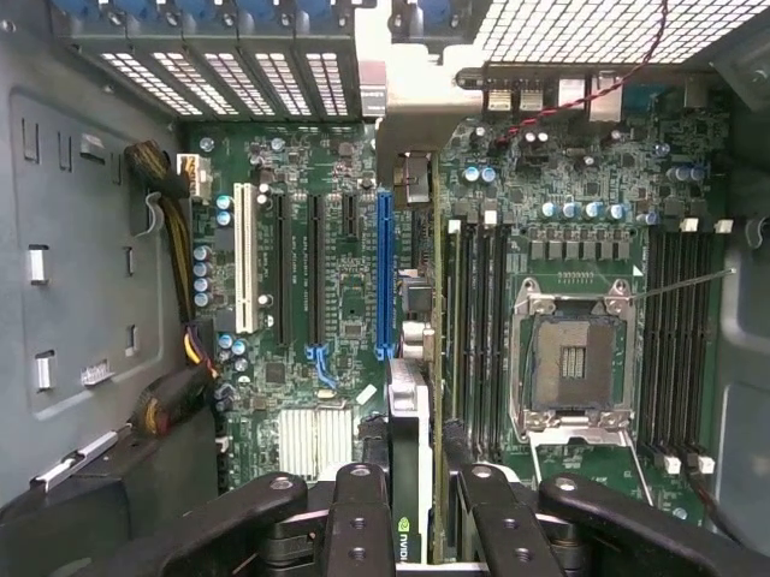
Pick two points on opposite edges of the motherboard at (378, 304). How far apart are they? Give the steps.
Physical span ≈ 31.4 cm
Endpoints: (196, 304), (716, 304)
Span in the image = 716 − 196 = 520 px
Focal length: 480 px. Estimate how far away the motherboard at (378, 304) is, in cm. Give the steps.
Depth = focal length × physical span ÷ span in the image = 480 × 31.4 ÷ 520 = 29.0 cm
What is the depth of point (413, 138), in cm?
12.5
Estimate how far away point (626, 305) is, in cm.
28.6
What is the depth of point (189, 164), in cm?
25.4
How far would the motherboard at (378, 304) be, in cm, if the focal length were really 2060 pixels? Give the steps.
Depth = focal length × physical span ÷ span in the image = 2060 × 31.4 ÷ 520 = 124.4 cm
